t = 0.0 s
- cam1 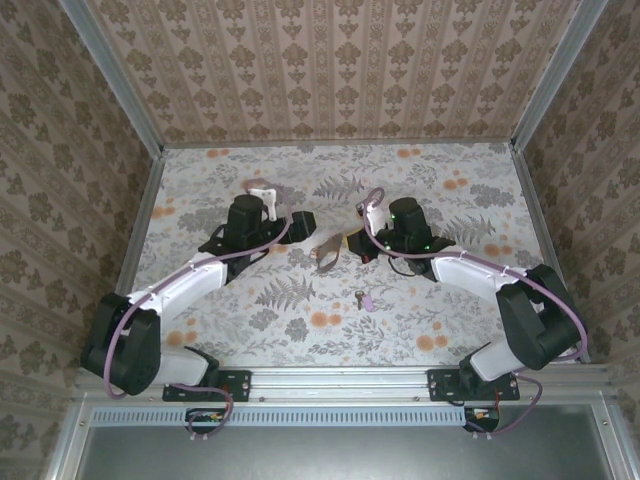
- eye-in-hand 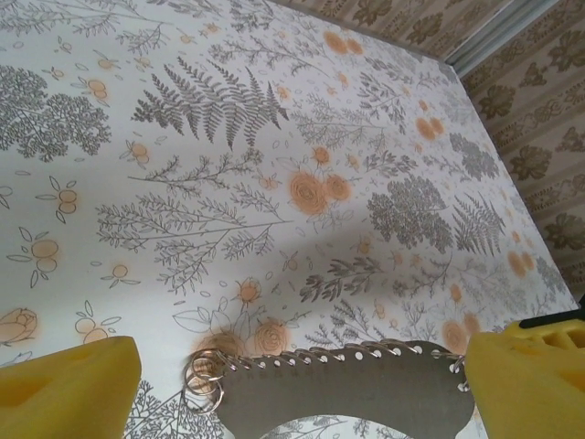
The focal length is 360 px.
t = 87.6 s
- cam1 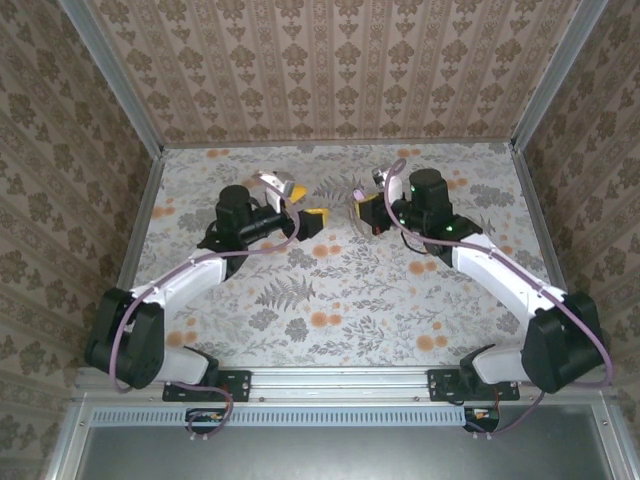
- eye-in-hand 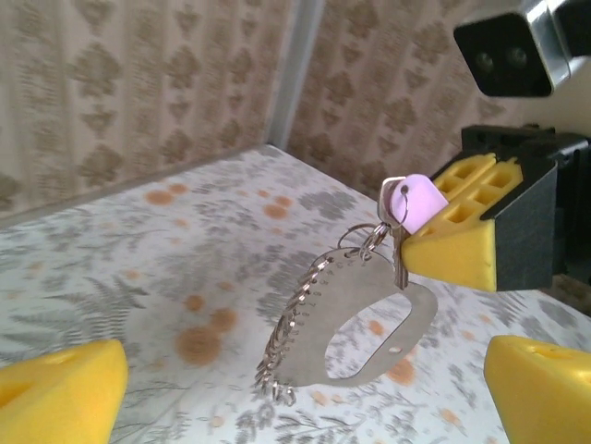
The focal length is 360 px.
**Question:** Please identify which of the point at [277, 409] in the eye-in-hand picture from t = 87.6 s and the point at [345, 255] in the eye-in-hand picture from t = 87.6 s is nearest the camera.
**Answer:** the point at [345, 255] in the eye-in-hand picture from t = 87.6 s

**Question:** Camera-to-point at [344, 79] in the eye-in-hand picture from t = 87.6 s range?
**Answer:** The camera is 0.744 m from the point at [344, 79] in the eye-in-hand picture from t = 87.6 s.

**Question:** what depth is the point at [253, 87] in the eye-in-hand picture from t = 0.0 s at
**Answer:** That's 0.364 m.

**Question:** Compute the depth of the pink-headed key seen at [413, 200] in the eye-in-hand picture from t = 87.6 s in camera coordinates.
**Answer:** Somewhere near 0.155 m.

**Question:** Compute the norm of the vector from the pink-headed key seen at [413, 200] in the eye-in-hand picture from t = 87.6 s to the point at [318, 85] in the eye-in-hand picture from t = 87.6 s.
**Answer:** I get 0.690 m.

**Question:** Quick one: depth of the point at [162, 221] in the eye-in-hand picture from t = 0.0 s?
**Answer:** 0.254 m.

